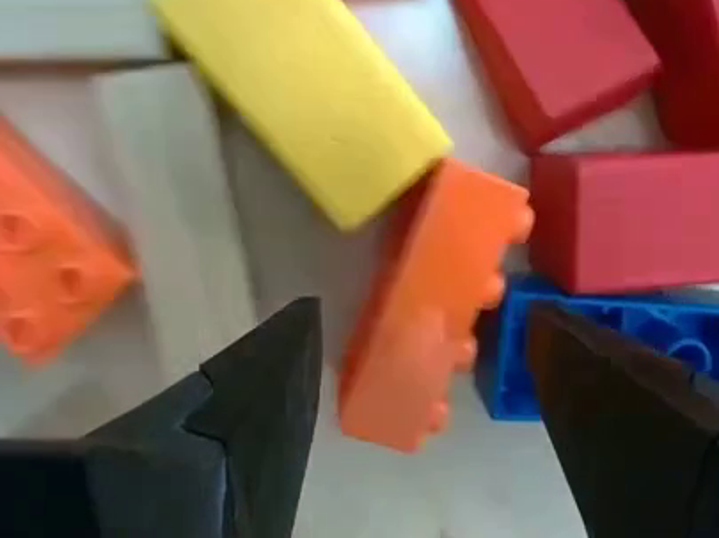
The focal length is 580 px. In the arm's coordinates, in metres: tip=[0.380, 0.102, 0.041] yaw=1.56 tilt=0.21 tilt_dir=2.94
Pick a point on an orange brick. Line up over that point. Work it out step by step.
Orange brick: pixel (426, 329)
Where the gripper would land: (425, 304)
Error right in the image ≈ 0.000 m
Error up in the image ≈ -0.005 m
Image right, in the arm's axes = (cos(yaw), sin(yaw)) = (cos(1.56), sin(1.56)) = (0.011, 1.000)
Image up, in the arm's axes = (-sin(yaw), cos(yaw)) = (-1.000, 0.011)
Move = error right × image right + error up × image up = 0.000 × (0.011, 1.000) + (-0.005) × (-1.000, 0.011) = (0.005, 0.000) m
Goal = tip + move = (0.380, 0.102) + (0.005, 0.000) = (0.385, 0.102) m
Distance to move = √(0.005² + 0.000²) = 0.005 m
Lined up before the move (within 0.02 m)? 0.005 < 0.02, so yes
